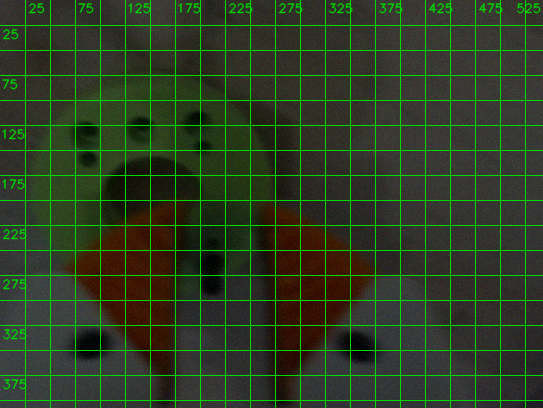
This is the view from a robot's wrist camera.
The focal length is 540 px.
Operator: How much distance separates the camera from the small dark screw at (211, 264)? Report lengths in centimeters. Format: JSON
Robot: {"estimate_cm": 20.6}
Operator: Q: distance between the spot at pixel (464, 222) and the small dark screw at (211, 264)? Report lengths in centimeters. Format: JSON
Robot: {"estimate_cm": 11.4}
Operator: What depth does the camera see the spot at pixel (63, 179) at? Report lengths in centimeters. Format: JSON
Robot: {"estimate_cm": 18.6}
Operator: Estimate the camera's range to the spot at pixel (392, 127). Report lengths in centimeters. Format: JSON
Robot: {"estimate_cm": 21.9}
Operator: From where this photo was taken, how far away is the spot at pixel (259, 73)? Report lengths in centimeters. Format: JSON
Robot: {"estimate_cm": 20.1}
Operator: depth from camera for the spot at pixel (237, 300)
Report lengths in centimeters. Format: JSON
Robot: {"estimate_cm": 24.8}
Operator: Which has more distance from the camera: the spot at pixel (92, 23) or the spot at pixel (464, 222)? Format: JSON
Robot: {"estimate": "spot at pixel (464, 222)"}
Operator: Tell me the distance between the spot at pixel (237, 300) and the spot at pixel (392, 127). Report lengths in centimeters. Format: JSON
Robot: {"estimate_cm": 10.1}
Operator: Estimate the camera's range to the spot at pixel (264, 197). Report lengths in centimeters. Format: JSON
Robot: {"estimate_cm": 20.7}
